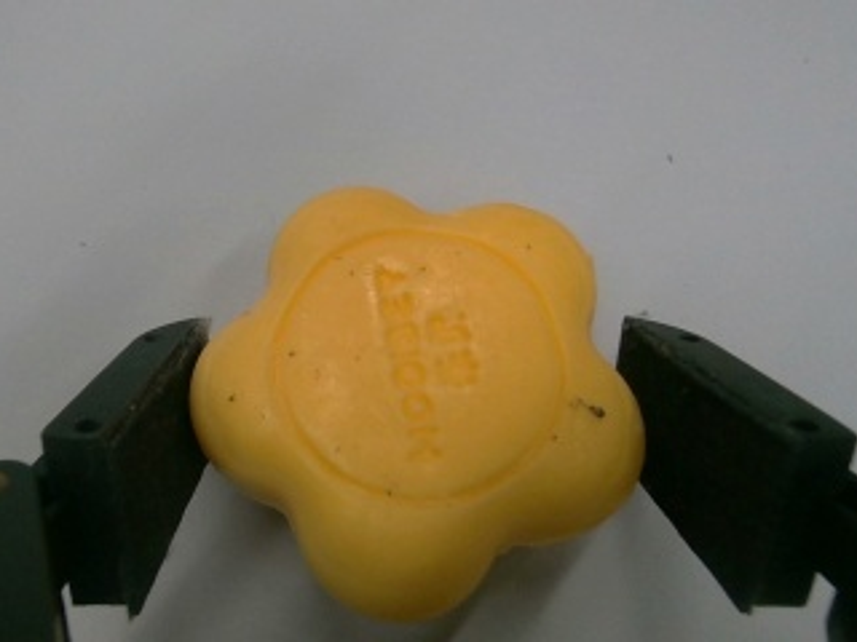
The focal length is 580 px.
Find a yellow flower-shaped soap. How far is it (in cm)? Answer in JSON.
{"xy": [416, 410], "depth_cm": 6.9}
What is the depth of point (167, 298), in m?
0.122
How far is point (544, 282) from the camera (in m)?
0.076
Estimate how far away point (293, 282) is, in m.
0.078
